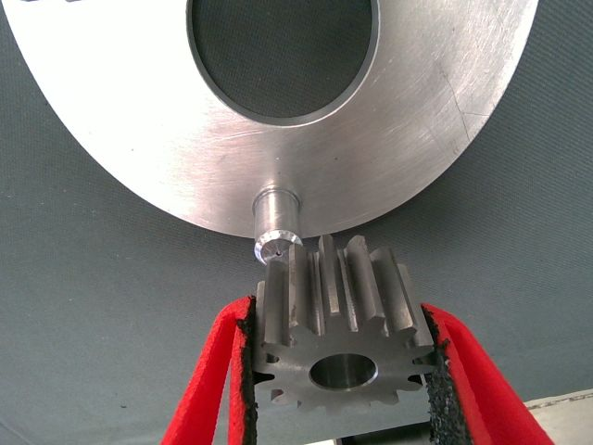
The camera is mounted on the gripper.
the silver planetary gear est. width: 3.7 cm
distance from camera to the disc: 9.5 cm
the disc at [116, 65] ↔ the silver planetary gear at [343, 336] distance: 8.9 cm
